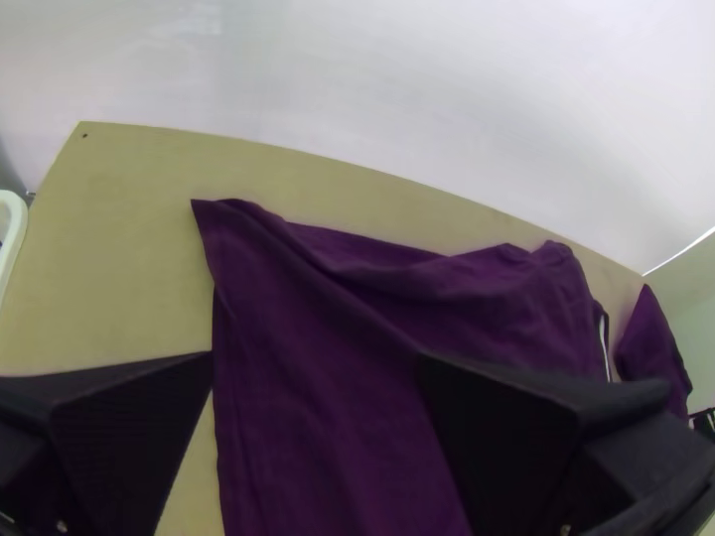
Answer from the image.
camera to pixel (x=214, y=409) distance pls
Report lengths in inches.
9.4 inches
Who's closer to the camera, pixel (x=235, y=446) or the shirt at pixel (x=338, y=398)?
Pixel (x=235, y=446)
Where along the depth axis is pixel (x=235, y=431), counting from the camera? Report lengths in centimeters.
23.3 centimeters
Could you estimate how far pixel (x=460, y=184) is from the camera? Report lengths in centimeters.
60.1 centimeters
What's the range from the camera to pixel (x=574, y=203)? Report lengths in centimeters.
61.9 centimeters
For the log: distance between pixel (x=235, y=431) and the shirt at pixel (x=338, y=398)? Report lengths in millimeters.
90 millimeters
